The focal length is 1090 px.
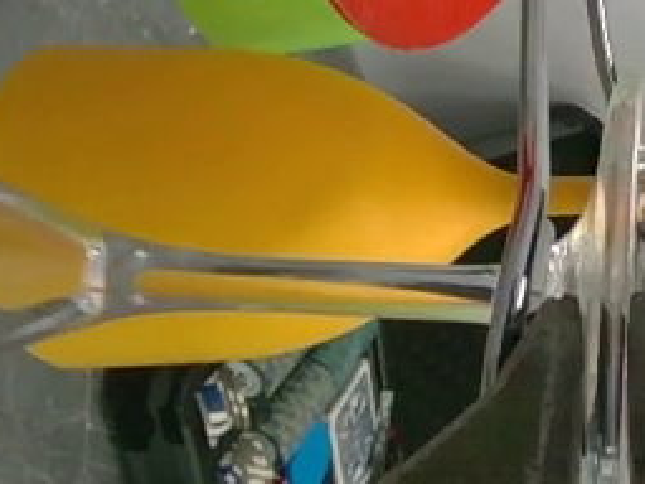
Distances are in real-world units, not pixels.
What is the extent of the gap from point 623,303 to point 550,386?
0.031 meters

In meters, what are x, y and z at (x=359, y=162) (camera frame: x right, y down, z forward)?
(0.009, -0.018, 0.256)

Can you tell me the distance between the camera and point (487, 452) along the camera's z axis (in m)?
0.091

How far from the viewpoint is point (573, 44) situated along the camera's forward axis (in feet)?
2.517

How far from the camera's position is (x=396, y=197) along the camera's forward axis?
256 mm

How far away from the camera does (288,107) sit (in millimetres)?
262

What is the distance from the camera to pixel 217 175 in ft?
0.840

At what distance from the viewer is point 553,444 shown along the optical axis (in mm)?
92

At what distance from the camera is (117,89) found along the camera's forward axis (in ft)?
0.886

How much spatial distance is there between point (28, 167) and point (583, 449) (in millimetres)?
194

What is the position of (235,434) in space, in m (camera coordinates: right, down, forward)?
(-0.044, 0.108, 0.655)

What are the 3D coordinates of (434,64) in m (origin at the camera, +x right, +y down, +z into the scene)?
(0.087, -0.138, 0.849)

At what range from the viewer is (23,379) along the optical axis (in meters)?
0.579

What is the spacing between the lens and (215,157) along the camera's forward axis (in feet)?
0.845

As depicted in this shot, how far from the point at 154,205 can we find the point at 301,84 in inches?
1.70
